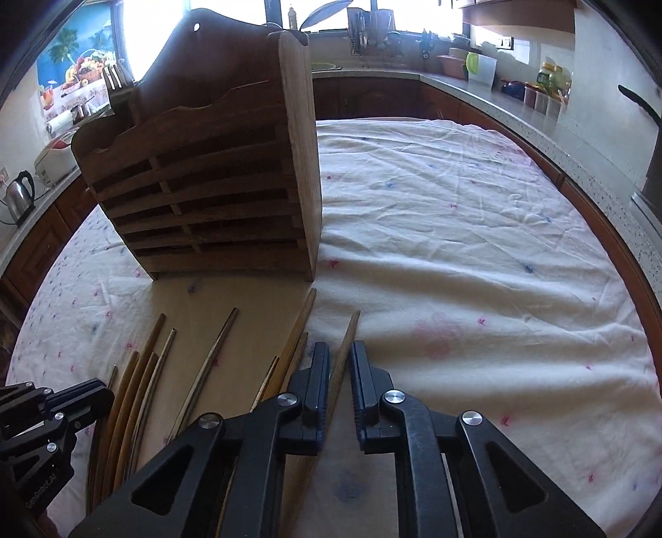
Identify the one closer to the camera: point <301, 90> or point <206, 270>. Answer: Point <301, 90>.
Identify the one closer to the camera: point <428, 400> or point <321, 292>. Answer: Point <428, 400>.
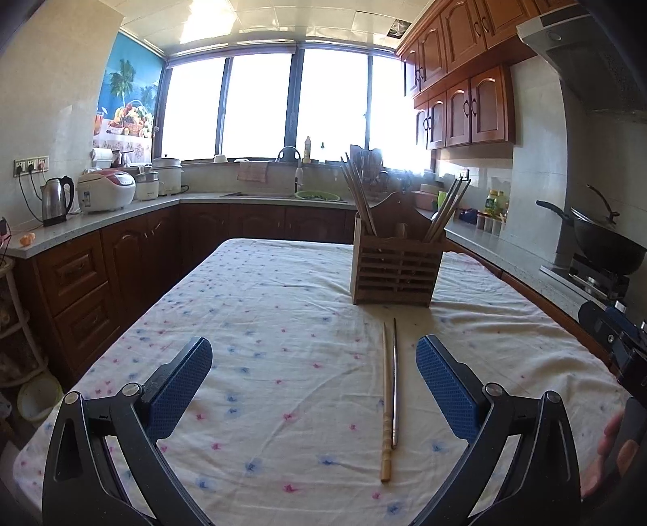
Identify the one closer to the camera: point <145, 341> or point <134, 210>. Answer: Point <145, 341>.
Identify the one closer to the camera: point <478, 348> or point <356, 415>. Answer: Point <356, 415>.
